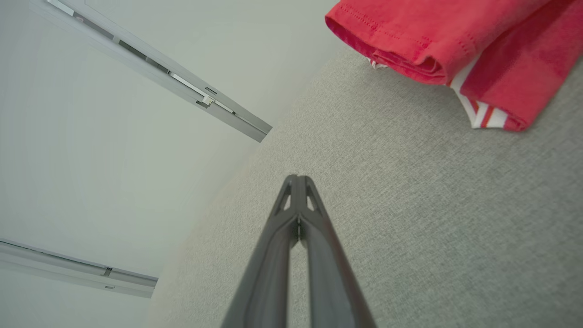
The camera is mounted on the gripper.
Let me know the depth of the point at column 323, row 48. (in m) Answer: 0.656
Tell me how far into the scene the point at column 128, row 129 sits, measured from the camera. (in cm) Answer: 68.6
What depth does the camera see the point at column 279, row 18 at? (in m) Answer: 0.602
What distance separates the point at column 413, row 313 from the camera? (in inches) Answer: 5.1
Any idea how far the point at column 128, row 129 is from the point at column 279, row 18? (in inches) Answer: 21.8
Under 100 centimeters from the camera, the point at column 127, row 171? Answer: Yes.
